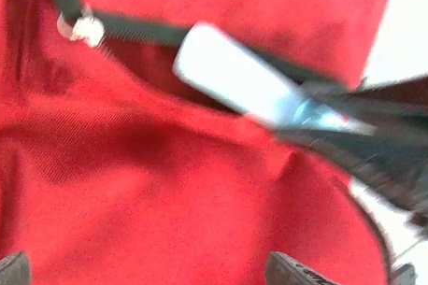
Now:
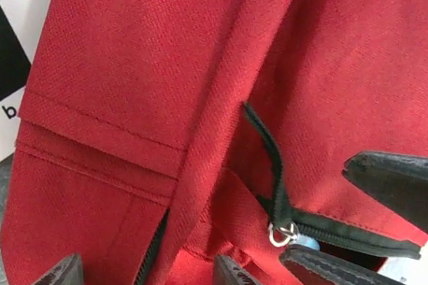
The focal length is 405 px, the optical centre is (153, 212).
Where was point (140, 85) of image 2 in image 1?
out of view
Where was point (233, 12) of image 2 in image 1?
out of view
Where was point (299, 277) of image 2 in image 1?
on the gripper
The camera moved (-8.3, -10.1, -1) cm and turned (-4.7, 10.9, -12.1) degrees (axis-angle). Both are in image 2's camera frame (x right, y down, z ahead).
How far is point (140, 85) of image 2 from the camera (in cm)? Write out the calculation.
In image 1: out of view, so can't triangulate
Estimated depth: about 13.9 cm
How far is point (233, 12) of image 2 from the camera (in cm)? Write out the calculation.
In image 1: out of view, so can't triangulate
Estimated depth: about 13.3 cm
